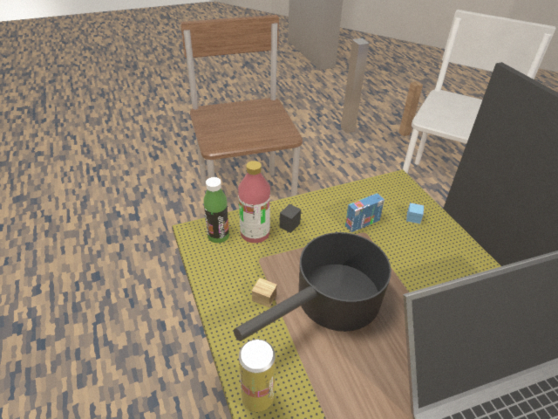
[request] Depth to the block at (289, 218), please. Use inches. Leave out the unit.
[reply] 38.7
[request] What's the distance from my viewpoint to the bottle at (216, 211), in inches? Leave out the unit.
[reply] 36.2
[request] I'd like to know which is nearer the camera: the spot at (119, 187) or the spot at (536, 234).
[reply] spot at (536, 234)
[request] Tell me: the spot at (17, 292) or the spot at (522, 168), which is nearer the camera?
[reply] spot at (522, 168)
[request] What distance separates the bottle at (216, 211) from the block at (289, 218), in inches? Leave out the unit.
[reply] 6.6
[request] Which one is deeper in the image, the spot at (358, 304) or the spot at (520, 209)?
[reply] spot at (520, 209)
[request] The spot at (431, 381) is how far from the camera, in inches? Leave out the unit.
[reply] 27.1
[request] What's the 3D distance the spot at (17, 292) to the spot at (431, 381), in inches? Leave out the unit.
[reply] 68.1
